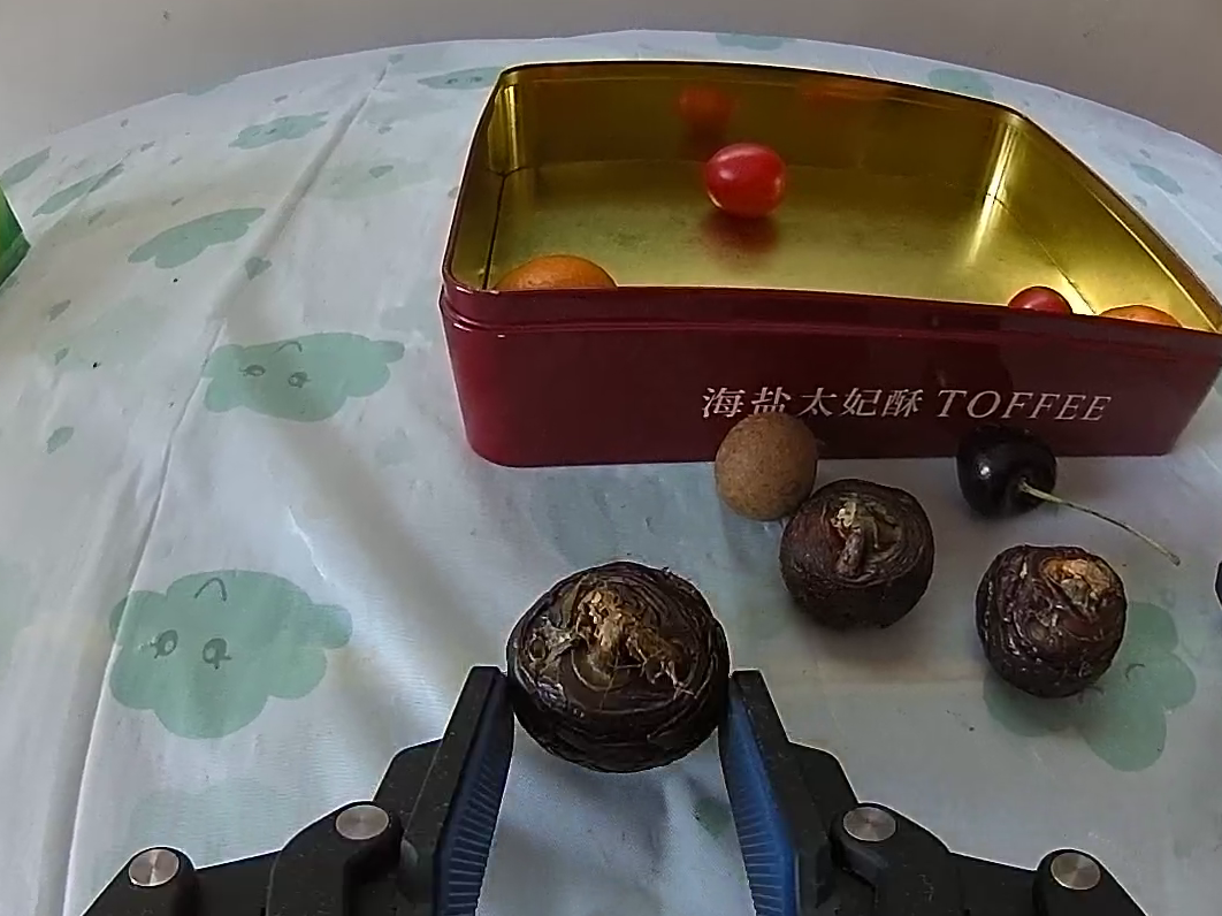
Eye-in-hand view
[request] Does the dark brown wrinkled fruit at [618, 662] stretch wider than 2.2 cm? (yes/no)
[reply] Yes.
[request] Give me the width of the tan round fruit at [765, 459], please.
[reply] Approximately 2 cm.
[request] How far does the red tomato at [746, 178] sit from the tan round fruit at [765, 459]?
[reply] Approximately 14 cm.
